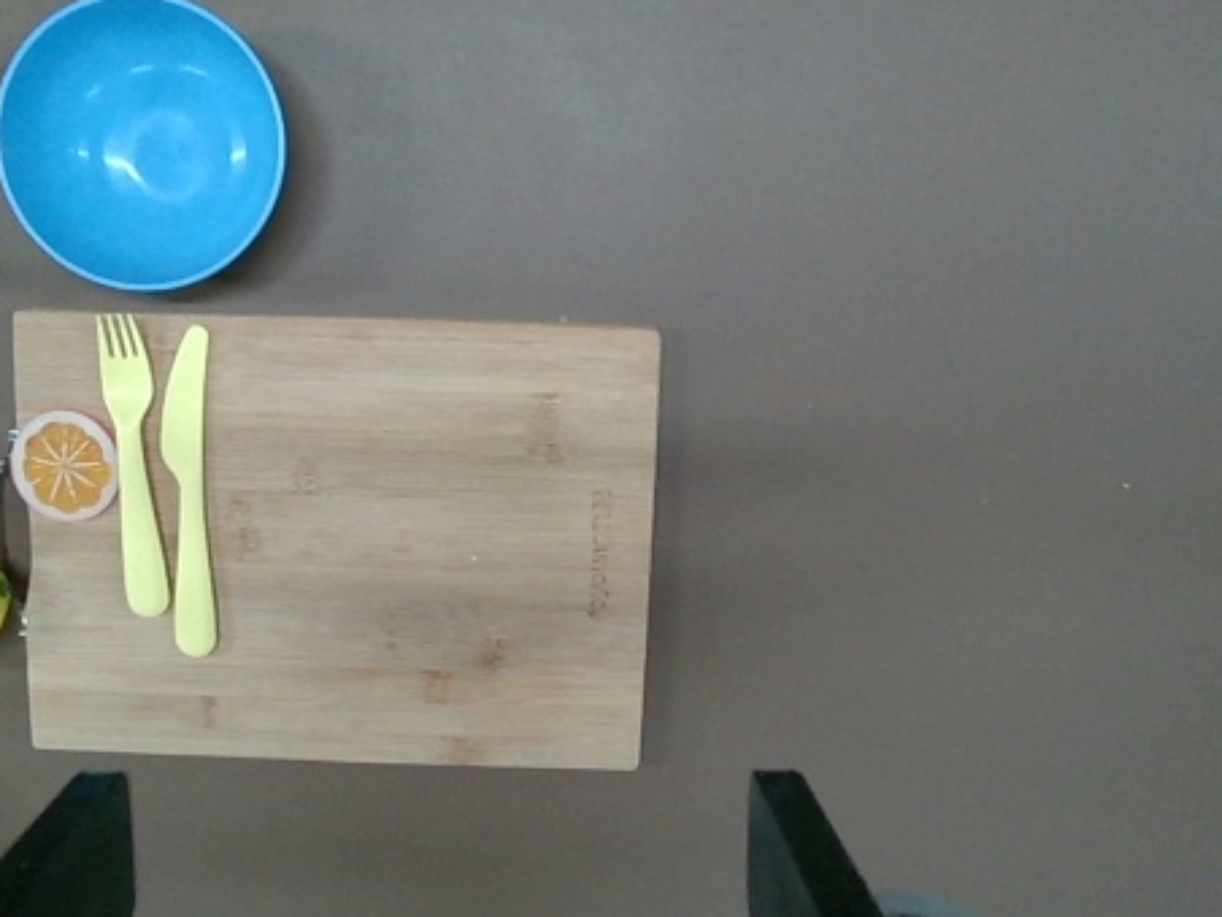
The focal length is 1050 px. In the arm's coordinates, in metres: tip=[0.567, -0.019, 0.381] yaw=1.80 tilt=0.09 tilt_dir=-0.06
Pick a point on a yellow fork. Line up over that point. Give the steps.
Yellow fork: at (136, 469)
Where the gripper would land: (507, 391)
Offset right in the image: about -0.190 m
Offset up in the image: about -0.035 m
Image right, in the arm's axes = (cos(yaw), sin(yaw)) = (cos(1.80), sin(1.80)) = (-0.227, 0.974)
Image up, in the arm's axes = (-sin(yaw), cos(yaw)) = (-0.974, -0.227)
Move = offset right * image right + offset up * image up = -0.190 * (-0.227, 0.974) + (-0.035) * (-0.974, -0.227) = (0.077, -0.177) m
Target = tip + move = (0.567, -0.019) + (0.077, -0.177) = (0.644, -0.196) m
Length of the move = sqrt(0.077^2 + (-0.177)^2) = 0.193 m
Lined up before the move (within 0.02 m)? 0.193 >= 0.02, so no
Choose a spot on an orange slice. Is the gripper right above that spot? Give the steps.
Orange slice: at (63, 469)
Where the gripper would land: (507, 391)
Offset right in the image: about -0.229 m
Offset up in the image: about -0.035 m
Image right, in the arm's axes = (cos(yaw), sin(yaw)) = (cos(1.80), sin(1.80)) = (-0.227, 0.974)
Image up, in the arm's axes = (-sin(yaw), cos(yaw)) = (-0.974, -0.227)
Move = offset right * image right + offset up * image up = -0.229 * (-0.227, 0.974) + (-0.035) * (-0.974, -0.227) = (0.086, -0.215) m
Target = tip + move = (0.567, -0.019) + (0.086, -0.215) = (0.653, -0.234) m
Length of the move = sqrt(0.086^2 + (-0.215)^2) = 0.232 m
Lined up (within 0.02 m)? 0.232 >= 0.02, so no
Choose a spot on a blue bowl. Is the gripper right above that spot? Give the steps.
Blue bowl: at (141, 139)
Where the gripper would land: (507, 391)
Offset right in the image: about -0.178 m
Offset up in the image: about 0.130 m
Image right, in the arm's axes = (cos(yaw), sin(yaw)) = (cos(1.80), sin(1.80)) = (-0.227, 0.974)
Image up, in the arm's axes = (-sin(yaw), cos(yaw)) = (-0.974, -0.227)
Move = offset right * image right + offset up * image up = -0.178 * (-0.227, 0.974) + 0.130 * (-0.974, -0.227) = (-0.086, -0.203) m
Target = tip + move = (0.567, -0.019) + (-0.086, -0.203) = (0.481, -0.222) m
Length of the move = sqrt((-0.086)^2 + (-0.203)^2) = 0.220 m
Lined up (within 0.02 m)? 0.220 >= 0.02, so no
